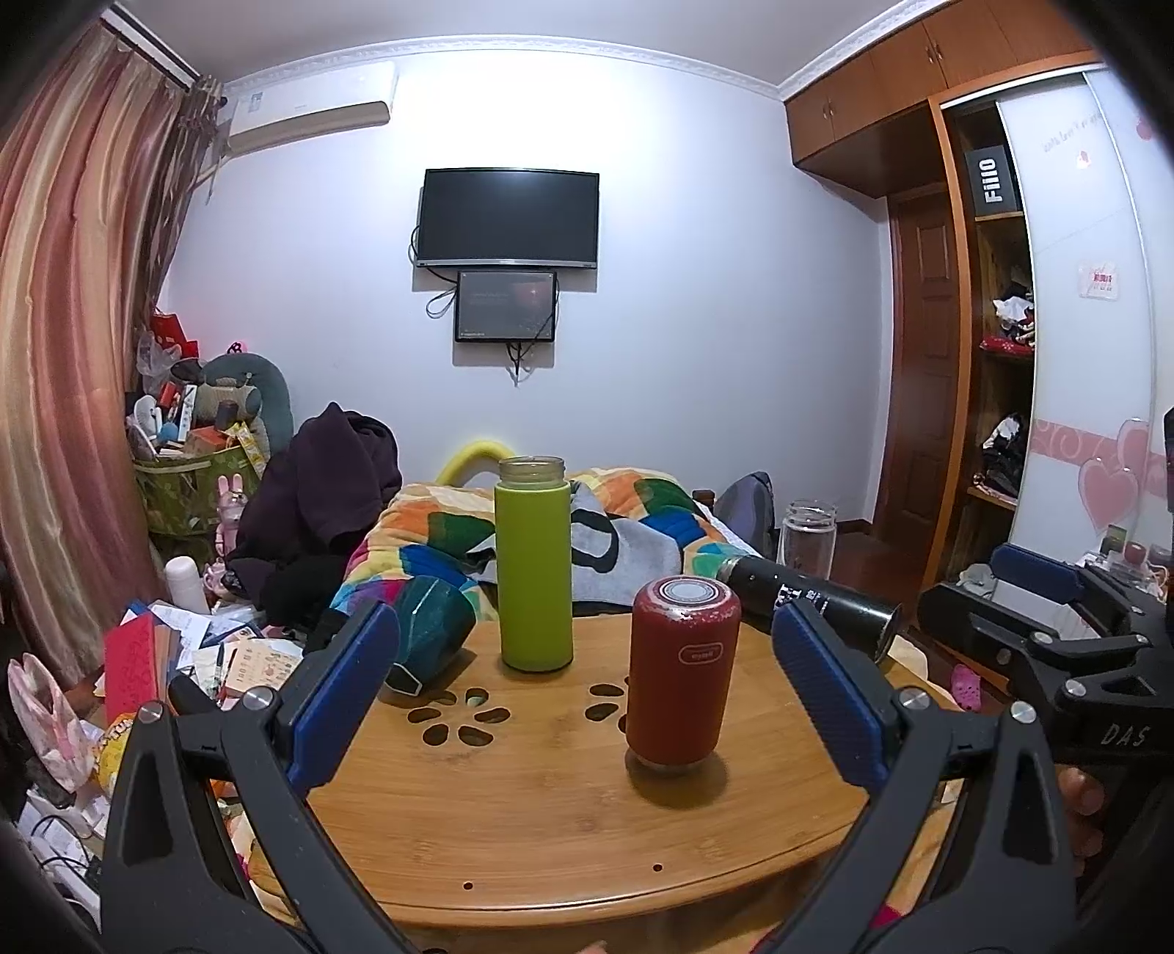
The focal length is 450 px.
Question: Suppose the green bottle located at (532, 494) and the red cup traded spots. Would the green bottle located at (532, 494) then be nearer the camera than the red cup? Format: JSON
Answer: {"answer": "yes"}

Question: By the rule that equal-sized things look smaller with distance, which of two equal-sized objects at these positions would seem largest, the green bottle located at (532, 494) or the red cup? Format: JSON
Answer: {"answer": "the red cup"}

